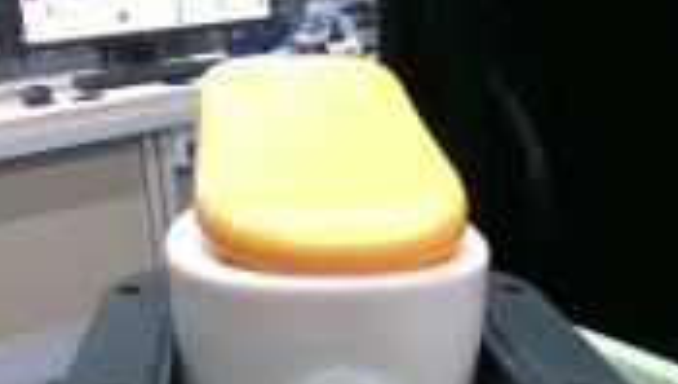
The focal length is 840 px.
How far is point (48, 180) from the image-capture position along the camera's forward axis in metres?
1.542

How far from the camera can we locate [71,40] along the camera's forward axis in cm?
191.2

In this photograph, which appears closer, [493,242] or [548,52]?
[548,52]

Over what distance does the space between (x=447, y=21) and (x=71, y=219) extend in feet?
2.576

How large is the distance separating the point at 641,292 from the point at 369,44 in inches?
34.03

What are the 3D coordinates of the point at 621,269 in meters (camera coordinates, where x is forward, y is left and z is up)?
(1.458, -0.469, -0.133)

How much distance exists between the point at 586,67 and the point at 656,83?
12.7 cm

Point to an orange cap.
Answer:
(327, 172)

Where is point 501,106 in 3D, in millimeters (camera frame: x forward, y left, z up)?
(1560, -285, 148)

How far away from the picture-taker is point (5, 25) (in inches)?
73.82

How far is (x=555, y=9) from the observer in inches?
57.58

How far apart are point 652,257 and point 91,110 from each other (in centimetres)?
101.4

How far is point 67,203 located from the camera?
5.160 ft

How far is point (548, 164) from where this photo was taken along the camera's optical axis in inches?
60.57

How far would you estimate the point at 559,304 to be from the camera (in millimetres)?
1576

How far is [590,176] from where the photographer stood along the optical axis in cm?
147.6
